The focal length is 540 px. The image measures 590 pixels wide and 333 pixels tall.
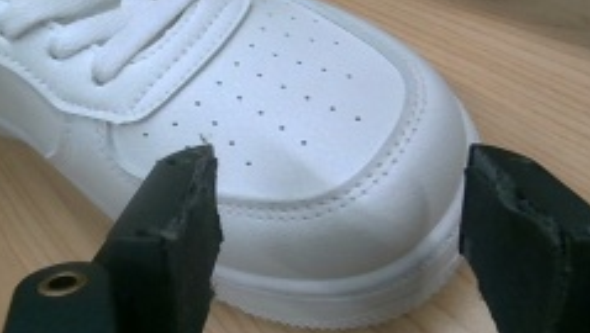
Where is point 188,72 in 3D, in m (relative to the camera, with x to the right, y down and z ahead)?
(-0.024, -0.021, 0.121)

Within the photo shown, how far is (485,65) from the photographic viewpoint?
20.4cm

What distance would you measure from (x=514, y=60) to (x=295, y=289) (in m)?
0.126

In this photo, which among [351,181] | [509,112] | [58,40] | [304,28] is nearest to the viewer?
[351,181]

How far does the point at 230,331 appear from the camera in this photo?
0.170 m

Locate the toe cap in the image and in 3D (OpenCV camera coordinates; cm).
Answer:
[307,109], at (0.3, -1.2, 11.4)

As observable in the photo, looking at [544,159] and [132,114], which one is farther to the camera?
[544,159]

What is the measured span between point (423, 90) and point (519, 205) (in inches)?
1.85

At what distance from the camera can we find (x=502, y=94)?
0.195 m

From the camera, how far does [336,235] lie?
0.433 feet

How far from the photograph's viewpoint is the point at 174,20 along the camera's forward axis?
13.2 centimetres

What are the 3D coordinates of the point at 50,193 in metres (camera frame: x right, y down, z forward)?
(-0.100, 0.011, 0.221)

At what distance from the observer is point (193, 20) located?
0.422 ft

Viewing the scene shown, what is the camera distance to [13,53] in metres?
0.164

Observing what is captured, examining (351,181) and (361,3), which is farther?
(361,3)

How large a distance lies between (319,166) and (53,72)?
0.097 metres

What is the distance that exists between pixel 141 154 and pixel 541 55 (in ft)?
0.507

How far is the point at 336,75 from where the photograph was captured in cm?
12.0
